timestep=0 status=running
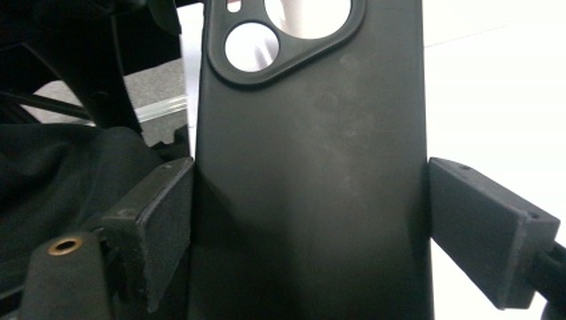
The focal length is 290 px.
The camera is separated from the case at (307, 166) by 82 millimetres.
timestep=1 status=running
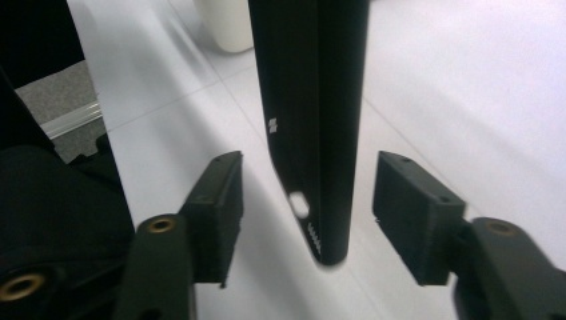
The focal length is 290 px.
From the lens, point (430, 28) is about 282 millimetres away.
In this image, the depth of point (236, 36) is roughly 264 millimetres.
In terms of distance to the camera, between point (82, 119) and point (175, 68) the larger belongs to point (82, 119).
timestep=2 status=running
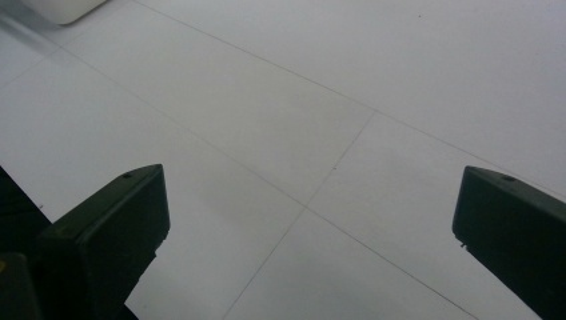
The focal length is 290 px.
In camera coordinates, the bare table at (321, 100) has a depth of 229 millimetres.
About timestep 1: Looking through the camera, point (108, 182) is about 300 millimetres away.
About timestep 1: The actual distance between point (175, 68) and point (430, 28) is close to 251 millimetres.
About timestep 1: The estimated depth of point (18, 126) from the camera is 364 millimetres.
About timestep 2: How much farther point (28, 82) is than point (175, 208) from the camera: 79 millimetres.
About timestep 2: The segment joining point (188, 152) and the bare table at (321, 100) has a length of 109 millimetres.
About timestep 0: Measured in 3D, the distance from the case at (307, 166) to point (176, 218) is 37 millimetres.
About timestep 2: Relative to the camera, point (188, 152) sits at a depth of 217 millimetres.
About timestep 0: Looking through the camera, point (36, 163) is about 285 millimetres away.
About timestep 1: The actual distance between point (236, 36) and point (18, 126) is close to 317 millimetres.
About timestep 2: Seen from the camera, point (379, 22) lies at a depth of 268 millimetres.
